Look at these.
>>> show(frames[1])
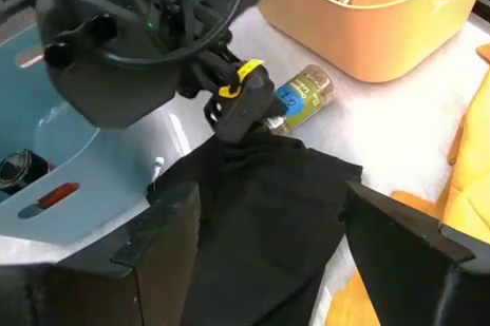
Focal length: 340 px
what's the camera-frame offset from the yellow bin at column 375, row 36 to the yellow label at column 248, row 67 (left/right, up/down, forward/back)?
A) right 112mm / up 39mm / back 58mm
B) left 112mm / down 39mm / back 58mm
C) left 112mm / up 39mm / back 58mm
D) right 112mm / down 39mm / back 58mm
B)

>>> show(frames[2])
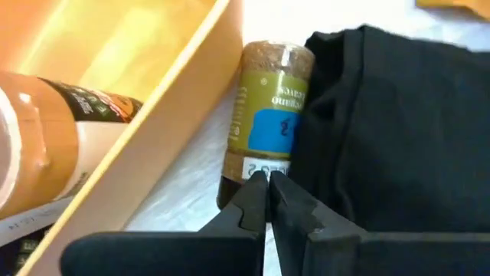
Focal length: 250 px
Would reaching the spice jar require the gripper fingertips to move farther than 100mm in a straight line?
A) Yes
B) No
B)

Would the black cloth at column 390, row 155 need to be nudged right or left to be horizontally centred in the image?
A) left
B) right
A)

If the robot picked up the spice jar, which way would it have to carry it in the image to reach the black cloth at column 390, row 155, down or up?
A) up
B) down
B)

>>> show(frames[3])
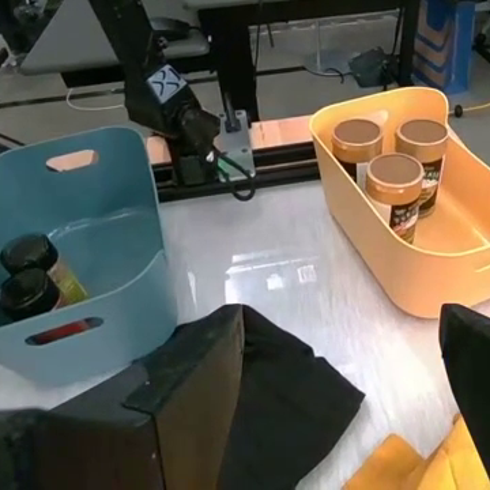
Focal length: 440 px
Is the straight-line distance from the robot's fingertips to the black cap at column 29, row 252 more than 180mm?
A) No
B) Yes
B)

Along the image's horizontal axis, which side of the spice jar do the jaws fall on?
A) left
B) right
A)

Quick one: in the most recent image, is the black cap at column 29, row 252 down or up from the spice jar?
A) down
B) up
A)

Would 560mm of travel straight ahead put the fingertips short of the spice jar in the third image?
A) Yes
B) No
B)

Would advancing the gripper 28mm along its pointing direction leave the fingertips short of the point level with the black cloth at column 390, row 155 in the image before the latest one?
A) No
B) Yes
A)

